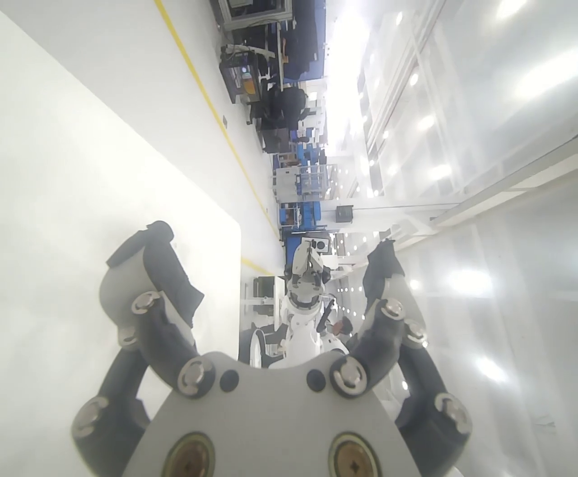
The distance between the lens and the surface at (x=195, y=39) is 1.85 m.
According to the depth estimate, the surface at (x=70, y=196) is 0.26 m from the camera.
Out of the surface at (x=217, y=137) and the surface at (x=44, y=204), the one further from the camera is the surface at (x=217, y=137).
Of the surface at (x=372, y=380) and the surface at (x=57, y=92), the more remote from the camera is the surface at (x=57, y=92).
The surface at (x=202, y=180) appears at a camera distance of 1.92 m.
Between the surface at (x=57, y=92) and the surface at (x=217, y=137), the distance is 2.27 m.
